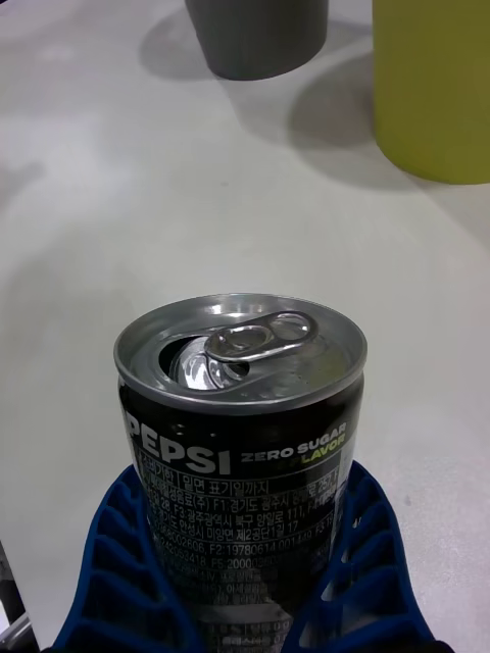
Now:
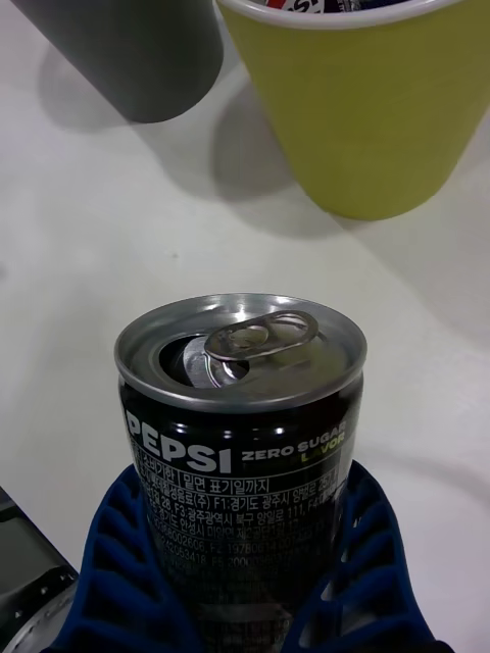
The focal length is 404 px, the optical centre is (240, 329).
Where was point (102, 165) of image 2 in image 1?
[180, 107]
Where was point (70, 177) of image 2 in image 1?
[145, 111]
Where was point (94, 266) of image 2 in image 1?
[140, 183]
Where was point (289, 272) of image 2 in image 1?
[350, 216]
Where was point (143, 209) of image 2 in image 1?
[208, 144]
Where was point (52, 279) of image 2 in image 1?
[92, 188]
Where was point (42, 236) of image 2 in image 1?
[97, 152]
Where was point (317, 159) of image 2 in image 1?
[423, 63]
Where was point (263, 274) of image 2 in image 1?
[321, 214]
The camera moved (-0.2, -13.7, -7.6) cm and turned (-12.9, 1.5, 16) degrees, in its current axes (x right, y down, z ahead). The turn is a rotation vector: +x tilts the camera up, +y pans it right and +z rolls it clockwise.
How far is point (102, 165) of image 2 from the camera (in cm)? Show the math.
Same point in image 1: (180, 107)
Lens distortion: small
Corrected for the turn = (180, 107) rotated by (12.9, -1.5, -16) degrees = (75, 2)
Parallax in y = 2 - 165 = -163 px
Pixels from centre = 2 - 329 = -327 px
Depth = (focal length × move down - pixels from centre × move ahead) / parallax = (404 × (-13.7) - (-327) × (-7.6)) / (-163) = (-5534.8 - 2485.2) / (-163) = -8020 / (-163) = 49.2 cm
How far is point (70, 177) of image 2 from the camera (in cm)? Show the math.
Same point in image 1: (145, 111)
Lens distortion: small
Corrected for the turn = (145, 111) rotated by (12.9, -1.5, -16) degrees = (37, 19)
Parallax in y = 19 - 177 = -158 px
Pixels from centre = 19 - 329 = -310 px
Depth = (focal length × move down - pixels from centre × move ahead) / parallax = (404 × (-13.7) - (-310) × (-7.6)) / (-158) = (-5534.8 - 2356) / (-158) = -7890.8 / (-158) = 49.9 cm
